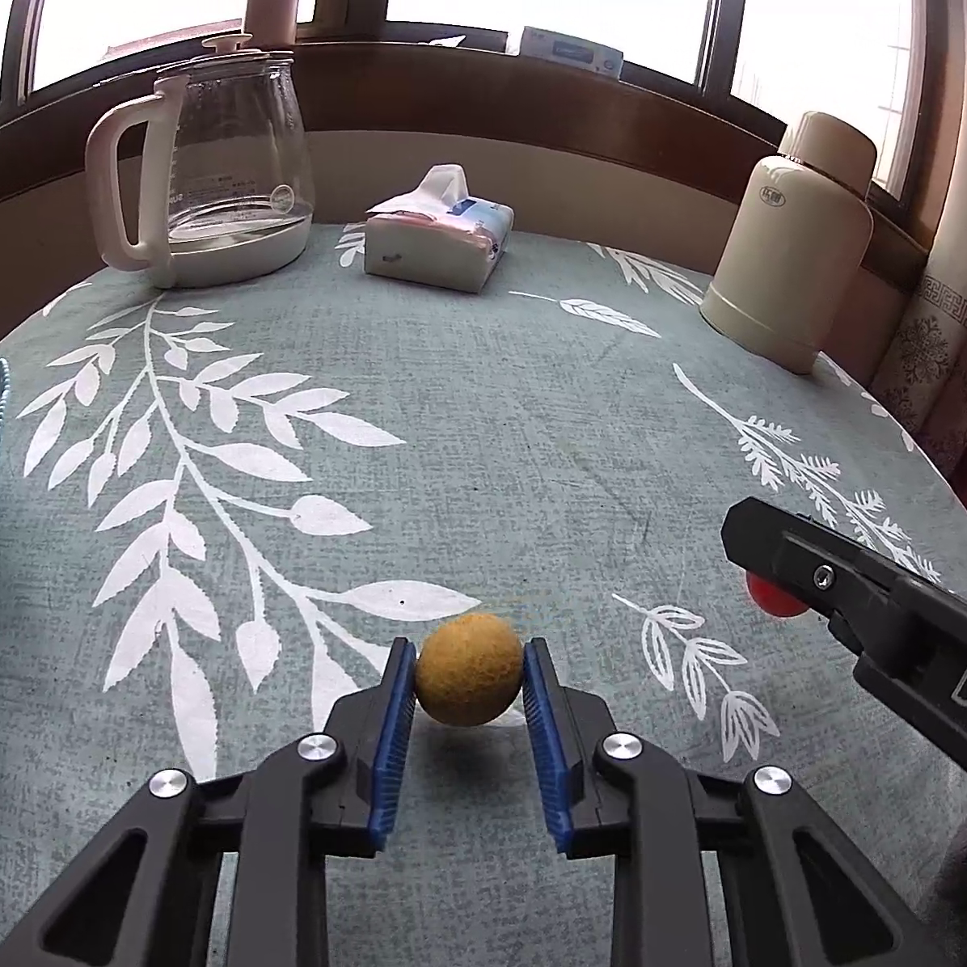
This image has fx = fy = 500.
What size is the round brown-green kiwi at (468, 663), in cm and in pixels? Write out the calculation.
True size ≈ 2.7 cm
Edges: (468, 614), (468, 725)
Size in pixels = 725 − 614 = 111 px
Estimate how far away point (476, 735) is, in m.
0.129
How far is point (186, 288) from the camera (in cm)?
30.6
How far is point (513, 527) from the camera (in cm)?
18.4
